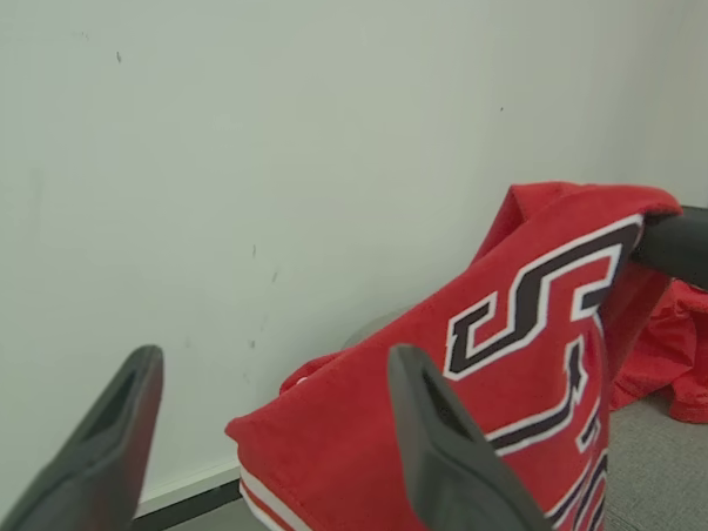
- How far does point 344,510 sit from point 658,109, in centimetres?
= 118.6
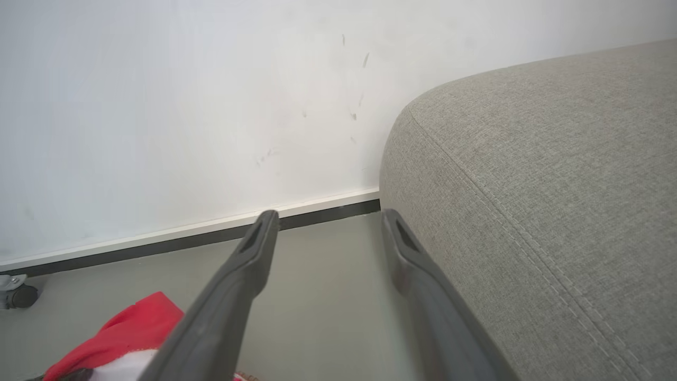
- How far does point 92,53 sit from point 256,251, in centimetres?
= 51.2
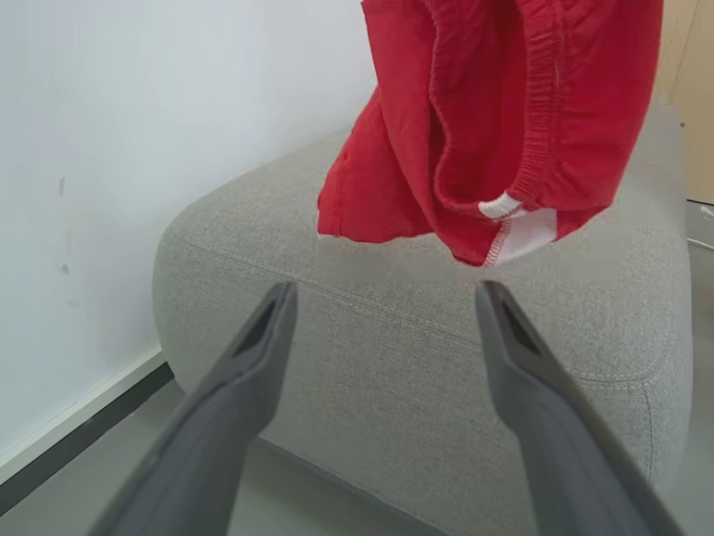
- How far does point 294,10 sit from point 248,147, in centimetres?
= 24.1
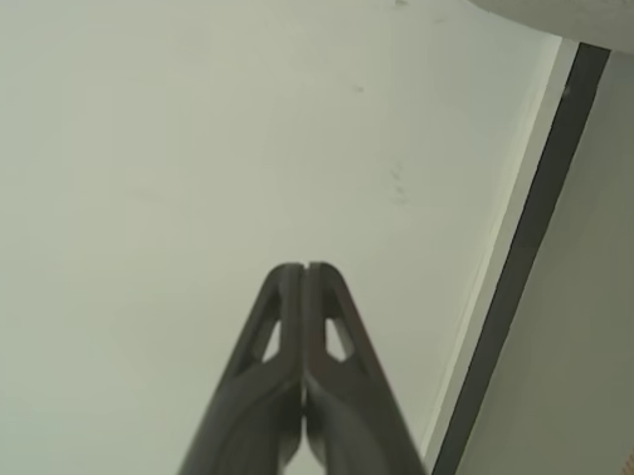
- How far does point 248,195 sit from point 242,32, in centimetres?
= 16.9
